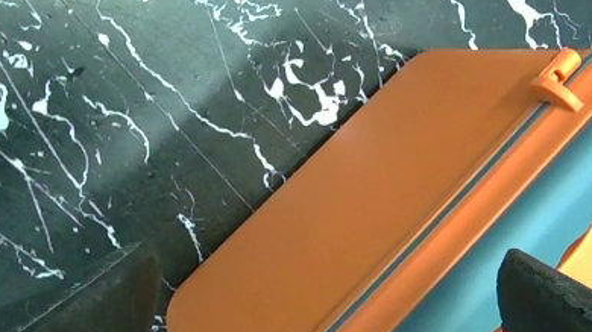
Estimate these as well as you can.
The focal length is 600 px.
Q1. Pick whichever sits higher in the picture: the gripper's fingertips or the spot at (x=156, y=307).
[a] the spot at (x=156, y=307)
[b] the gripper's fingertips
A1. b

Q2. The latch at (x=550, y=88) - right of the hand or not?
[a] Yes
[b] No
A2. a

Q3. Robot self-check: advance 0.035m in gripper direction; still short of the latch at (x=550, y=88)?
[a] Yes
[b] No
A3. a

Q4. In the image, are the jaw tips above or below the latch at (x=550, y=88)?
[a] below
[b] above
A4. a

